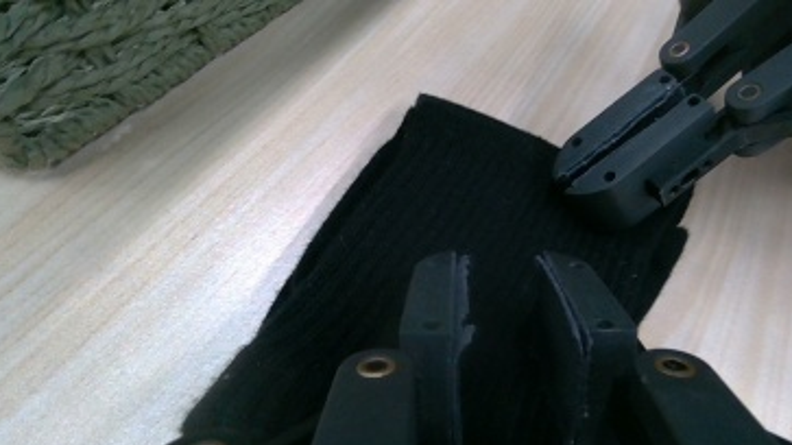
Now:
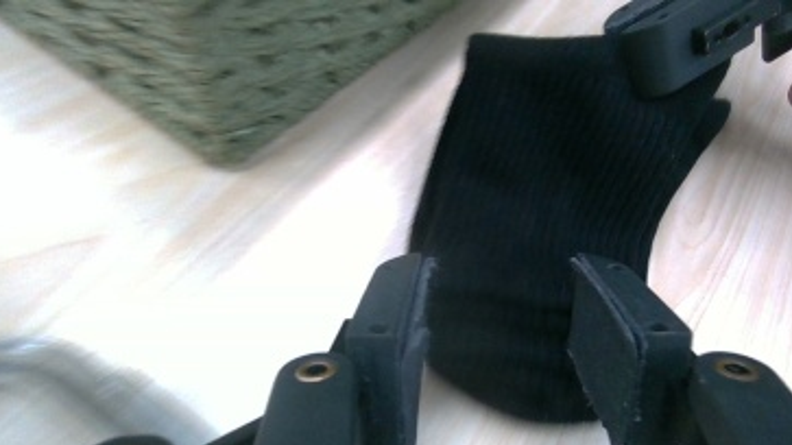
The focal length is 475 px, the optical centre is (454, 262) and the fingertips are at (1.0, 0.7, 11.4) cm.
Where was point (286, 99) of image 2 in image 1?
[124, 70]
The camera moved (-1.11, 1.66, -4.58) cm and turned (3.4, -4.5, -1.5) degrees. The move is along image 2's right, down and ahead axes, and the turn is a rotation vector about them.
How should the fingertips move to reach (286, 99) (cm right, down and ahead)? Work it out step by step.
Match in image 1: (124, 70)
Lens distortion: small
Corrected for the turn = (124, 70) rotated by (-3.4, 4.5, 1.5) degrees = (187, 103)
Shift in x = 187 − 286 = -99 px
Pixels from centre = 187 − 454 = -267 px
Depth = (focal length × move right − pixels from centre × move ahead) ÷ shift = (475 × (-1.11) − (-267) × (-4.58)) ÷ (-99) = (-527.25 − 1222.86) ÷ (-99) = -1750.11 ÷ (-99) = 17.7 cm
Right of the camera = (x − centre x) × depth ÷ focal length = (286 − 454) × 17.7 ÷ 475 = -6.3 cm
Down from the camera = (y − centre y) × depth ÷ focal length = (99 − 262) × 17.7 ÷ 475 = -6.1 cm
From the fingertips = (right, down, depth) − fingertips = (-6.3, -6.1, 17.7) − (1.0, 0.7, 11.4) = (-7.3, -6.8, 6.3) cm
Between the fingers? no
